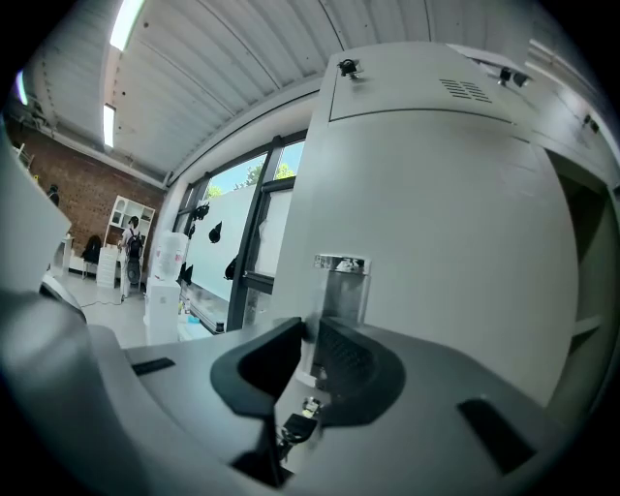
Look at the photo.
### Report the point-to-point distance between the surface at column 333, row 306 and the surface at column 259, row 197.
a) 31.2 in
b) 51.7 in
b) 51.7 in

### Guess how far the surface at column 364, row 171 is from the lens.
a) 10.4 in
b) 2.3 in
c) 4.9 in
c) 4.9 in

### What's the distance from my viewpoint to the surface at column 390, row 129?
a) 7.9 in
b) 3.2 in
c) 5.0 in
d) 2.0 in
c) 5.0 in

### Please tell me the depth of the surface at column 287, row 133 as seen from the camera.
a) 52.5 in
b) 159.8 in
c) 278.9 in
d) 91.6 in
a) 52.5 in

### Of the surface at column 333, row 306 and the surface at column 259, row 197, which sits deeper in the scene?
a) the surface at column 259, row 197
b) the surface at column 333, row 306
a) the surface at column 259, row 197

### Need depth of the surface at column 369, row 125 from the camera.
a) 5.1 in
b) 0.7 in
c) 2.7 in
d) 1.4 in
a) 5.1 in

